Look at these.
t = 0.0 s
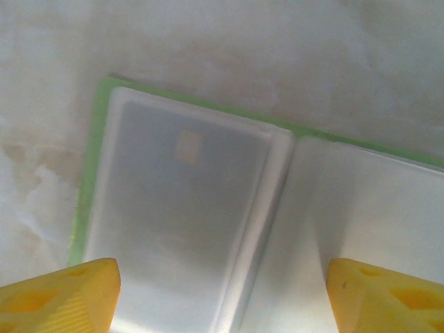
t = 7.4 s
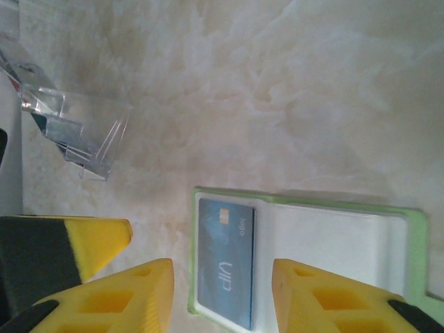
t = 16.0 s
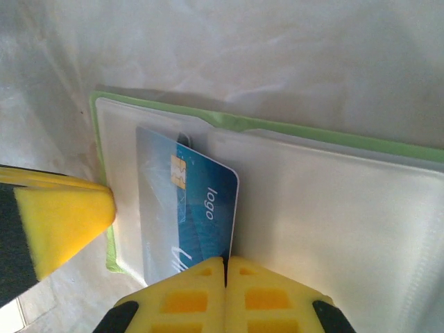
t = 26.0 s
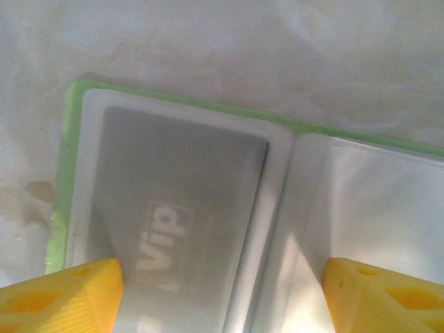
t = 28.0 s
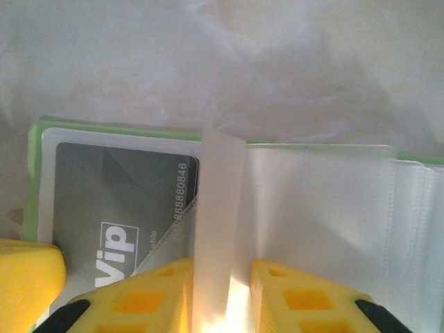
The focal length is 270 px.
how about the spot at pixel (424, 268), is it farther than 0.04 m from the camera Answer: yes
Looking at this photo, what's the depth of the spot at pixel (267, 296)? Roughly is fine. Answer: 0.07 m
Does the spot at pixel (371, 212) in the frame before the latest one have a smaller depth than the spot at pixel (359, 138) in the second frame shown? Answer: yes
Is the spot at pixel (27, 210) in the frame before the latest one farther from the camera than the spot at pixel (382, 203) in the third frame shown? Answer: yes
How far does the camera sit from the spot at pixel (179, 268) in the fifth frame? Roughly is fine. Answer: 0.08 m
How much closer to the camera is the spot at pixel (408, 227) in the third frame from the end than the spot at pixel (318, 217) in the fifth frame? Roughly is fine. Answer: 0.02 m
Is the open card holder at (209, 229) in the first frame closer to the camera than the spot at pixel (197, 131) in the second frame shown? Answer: yes
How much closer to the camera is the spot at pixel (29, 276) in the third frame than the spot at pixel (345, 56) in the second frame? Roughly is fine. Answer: 0.05 m
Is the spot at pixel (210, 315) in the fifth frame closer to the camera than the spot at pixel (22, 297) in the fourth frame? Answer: no
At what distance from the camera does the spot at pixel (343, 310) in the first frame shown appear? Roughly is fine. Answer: 0.08 m
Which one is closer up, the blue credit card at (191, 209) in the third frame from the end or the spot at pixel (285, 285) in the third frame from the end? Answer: the spot at pixel (285, 285) in the third frame from the end
